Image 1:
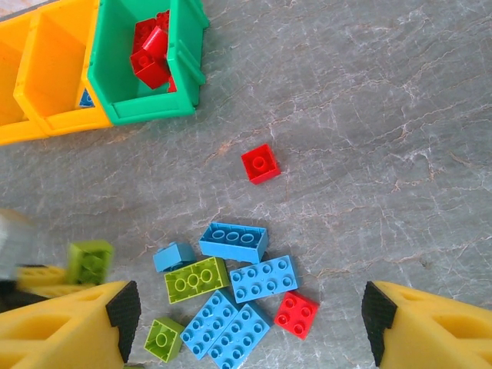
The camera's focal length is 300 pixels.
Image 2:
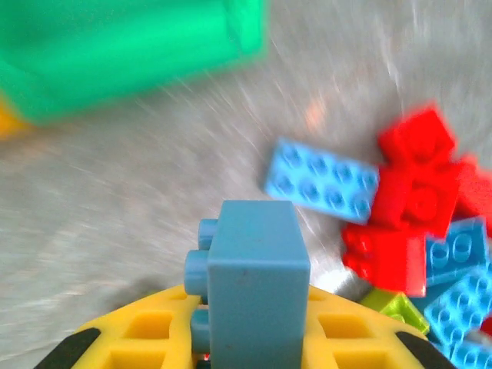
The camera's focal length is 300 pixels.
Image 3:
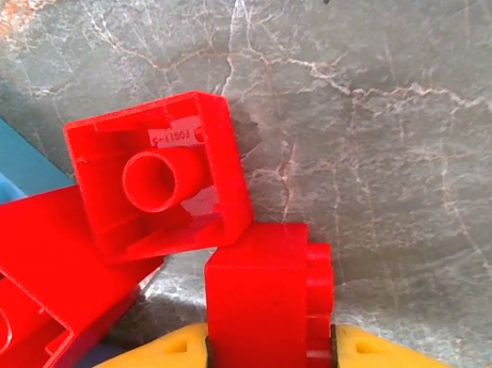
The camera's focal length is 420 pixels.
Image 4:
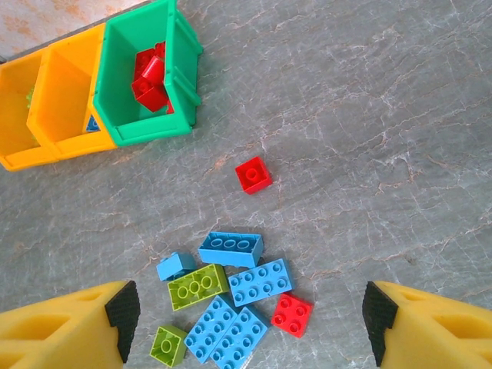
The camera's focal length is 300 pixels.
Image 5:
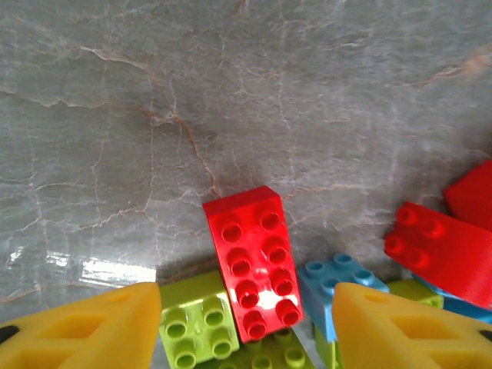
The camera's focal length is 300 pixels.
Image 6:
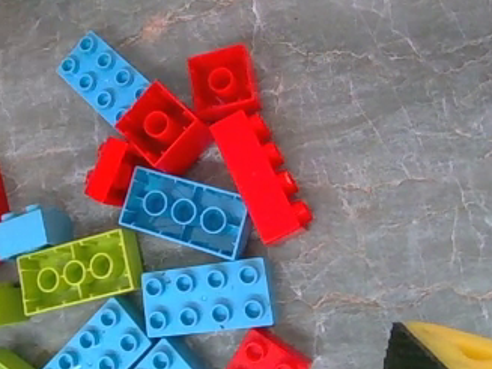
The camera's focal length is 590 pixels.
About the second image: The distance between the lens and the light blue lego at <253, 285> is 0.058 meters.
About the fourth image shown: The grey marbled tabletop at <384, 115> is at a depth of 0.327 meters.
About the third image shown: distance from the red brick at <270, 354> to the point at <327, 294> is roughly 0.016 meters
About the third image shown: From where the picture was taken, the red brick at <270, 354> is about 0.080 meters away.
